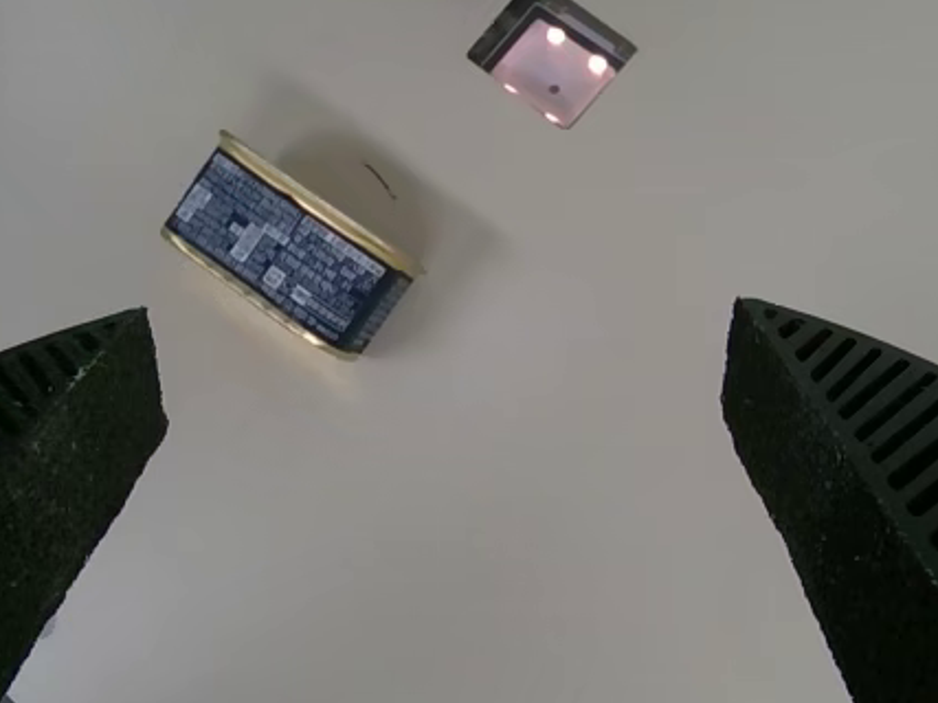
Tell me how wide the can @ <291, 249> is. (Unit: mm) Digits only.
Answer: 48
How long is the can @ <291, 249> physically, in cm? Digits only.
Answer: 9.5
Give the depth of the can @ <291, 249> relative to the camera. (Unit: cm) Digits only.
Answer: 33.9
